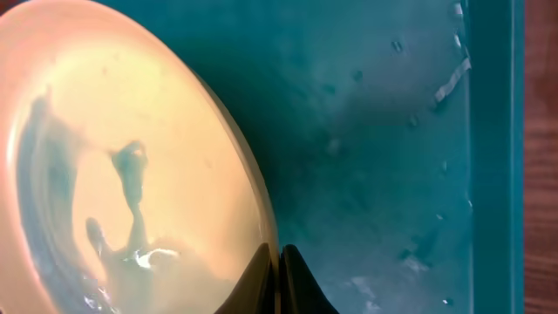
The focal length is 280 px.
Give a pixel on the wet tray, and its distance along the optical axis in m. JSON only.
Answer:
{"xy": [392, 131], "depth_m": 0.158}

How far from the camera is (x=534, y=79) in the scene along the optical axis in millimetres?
136

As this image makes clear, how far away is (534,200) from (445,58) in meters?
0.084

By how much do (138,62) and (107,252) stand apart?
96 mm

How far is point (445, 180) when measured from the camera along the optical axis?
15.3 centimetres

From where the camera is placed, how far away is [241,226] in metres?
0.109

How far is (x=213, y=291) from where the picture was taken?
0.121m

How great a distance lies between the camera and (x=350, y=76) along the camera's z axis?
0.531 feet

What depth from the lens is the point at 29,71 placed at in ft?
0.440

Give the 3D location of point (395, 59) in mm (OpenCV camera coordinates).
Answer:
(65, -53, 154)

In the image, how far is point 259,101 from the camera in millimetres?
179

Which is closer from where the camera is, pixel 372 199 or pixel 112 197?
pixel 112 197

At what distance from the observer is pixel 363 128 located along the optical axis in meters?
0.163

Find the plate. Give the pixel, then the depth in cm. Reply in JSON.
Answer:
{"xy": [132, 175], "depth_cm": 12.7}

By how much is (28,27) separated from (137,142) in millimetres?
72

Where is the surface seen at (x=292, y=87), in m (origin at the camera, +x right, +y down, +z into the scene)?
(0.010, -0.042, 0.173)

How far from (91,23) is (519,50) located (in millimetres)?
196

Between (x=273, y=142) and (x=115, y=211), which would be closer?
(x=115, y=211)
